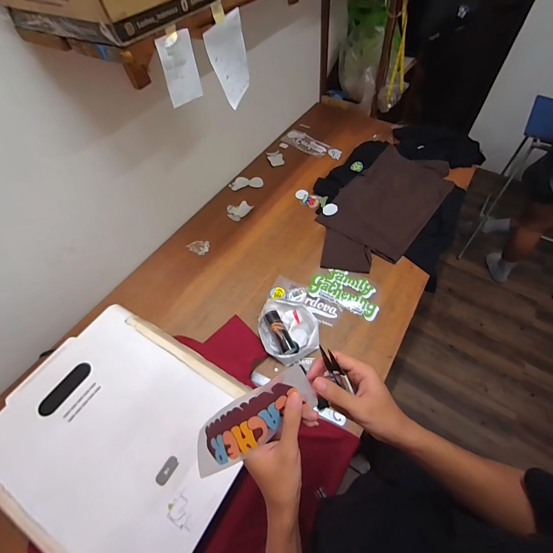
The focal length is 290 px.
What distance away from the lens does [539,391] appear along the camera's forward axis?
146.3 centimetres

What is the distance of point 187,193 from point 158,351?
66.4 cm

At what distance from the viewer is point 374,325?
0.879 m

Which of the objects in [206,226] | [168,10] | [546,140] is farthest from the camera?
[546,140]

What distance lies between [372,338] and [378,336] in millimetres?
21

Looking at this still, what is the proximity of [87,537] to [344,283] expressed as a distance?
32.73 inches

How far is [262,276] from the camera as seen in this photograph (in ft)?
3.304

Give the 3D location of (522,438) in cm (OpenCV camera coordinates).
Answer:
(122.7, 80.8, 134.4)

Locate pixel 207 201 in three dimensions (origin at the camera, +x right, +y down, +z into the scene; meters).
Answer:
(-0.277, -0.309, 1.222)

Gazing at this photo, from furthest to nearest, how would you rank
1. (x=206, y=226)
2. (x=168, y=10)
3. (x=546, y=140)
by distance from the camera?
(x=546, y=140) > (x=206, y=226) > (x=168, y=10)

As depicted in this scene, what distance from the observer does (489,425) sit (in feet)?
4.707

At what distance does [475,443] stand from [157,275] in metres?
1.679

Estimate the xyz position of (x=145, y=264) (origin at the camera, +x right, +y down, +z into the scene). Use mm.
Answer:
(-468, -42, 1086)

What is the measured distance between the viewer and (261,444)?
0.321 m

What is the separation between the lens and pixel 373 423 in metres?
0.311

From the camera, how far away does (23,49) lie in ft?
2.208

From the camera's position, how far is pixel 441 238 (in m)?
1.062

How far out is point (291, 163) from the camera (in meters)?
1.352

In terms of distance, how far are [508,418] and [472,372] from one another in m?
0.259

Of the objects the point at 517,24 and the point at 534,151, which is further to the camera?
the point at 517,24

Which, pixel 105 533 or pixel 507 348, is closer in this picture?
pixel 105 533

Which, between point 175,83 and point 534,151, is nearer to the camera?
point 175,83

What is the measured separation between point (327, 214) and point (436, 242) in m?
0.427
